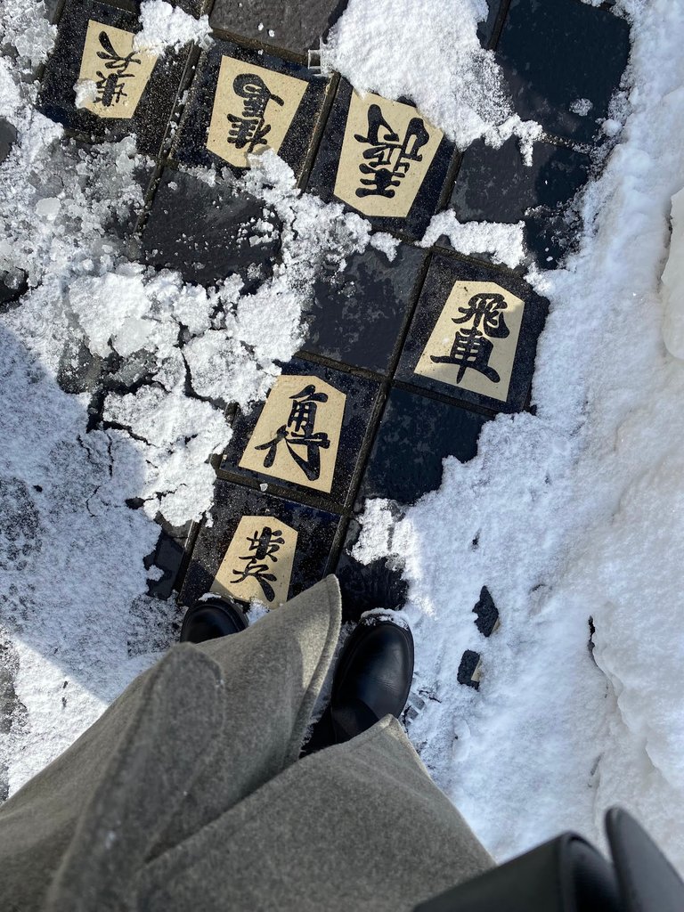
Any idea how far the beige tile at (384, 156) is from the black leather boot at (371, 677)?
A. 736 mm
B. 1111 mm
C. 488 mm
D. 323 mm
A
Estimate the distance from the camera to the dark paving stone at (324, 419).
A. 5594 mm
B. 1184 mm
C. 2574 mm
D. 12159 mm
B
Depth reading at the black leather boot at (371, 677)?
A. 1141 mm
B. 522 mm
A
